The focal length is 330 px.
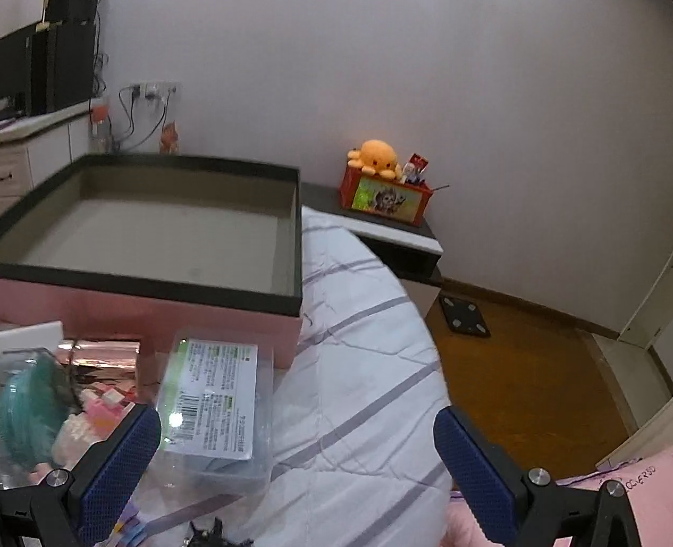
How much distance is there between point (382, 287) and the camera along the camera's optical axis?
31.9 centimetres

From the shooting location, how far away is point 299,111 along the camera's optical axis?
1203 millimetres

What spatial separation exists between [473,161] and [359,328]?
137.0cm

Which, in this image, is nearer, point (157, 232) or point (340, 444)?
point (340, 444)

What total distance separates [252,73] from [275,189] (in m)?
1.03

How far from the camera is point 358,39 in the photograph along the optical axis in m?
1.04

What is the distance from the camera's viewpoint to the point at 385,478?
0.17 m

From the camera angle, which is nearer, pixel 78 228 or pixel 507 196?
pixel 78 228

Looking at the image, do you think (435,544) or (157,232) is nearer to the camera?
(435,544)

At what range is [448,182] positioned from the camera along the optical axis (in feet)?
4.63

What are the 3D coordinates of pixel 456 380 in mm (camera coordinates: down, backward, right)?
(413, -1217, 495)

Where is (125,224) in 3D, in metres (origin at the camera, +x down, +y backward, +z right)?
(-0.060, -0.298, -0.223)

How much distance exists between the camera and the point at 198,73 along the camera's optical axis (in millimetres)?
1054

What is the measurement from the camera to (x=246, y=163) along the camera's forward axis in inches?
13.92

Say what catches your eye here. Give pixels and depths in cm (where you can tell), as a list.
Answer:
- nightstand (397, 239): 114.4 cm
- clear case (221, 470)
- pink quilt (670, 519)
- clear labelled box (216, 404)

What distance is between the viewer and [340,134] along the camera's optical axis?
4.173ft

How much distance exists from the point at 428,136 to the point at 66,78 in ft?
4.86

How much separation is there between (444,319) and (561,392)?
78.1 cm
